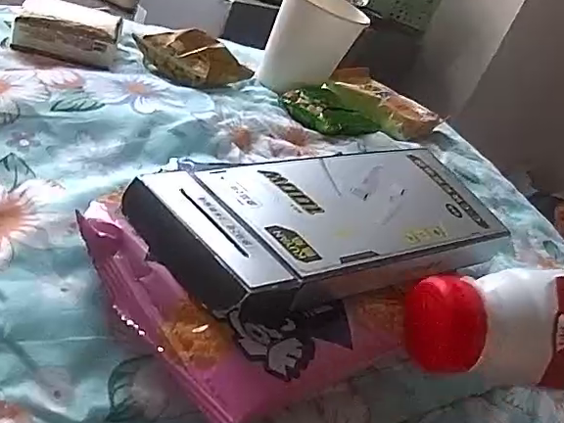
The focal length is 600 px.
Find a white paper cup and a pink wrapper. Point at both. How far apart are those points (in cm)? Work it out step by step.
White paper cup: pixel (313, 37), depth ≈ 42.6 cm
Pink wrapper: pixel (240, 365), depth ≈ 19.9 cm
Difference across the image ≈ 21.7 cm
Depth difference = 42.6 − 19.9 = 22.7 cm
Distance = √(difference across the image² + depth difference²) = √(21.7² + 22.7²) = 31.4 cm
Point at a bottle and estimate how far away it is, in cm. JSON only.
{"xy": [553, 326], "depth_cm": 21.7}
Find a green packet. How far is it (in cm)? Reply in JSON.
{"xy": [348, 111], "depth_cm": 44.9}
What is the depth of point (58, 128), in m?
0.30
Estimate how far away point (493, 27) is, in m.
1.27
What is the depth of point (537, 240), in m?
0.44
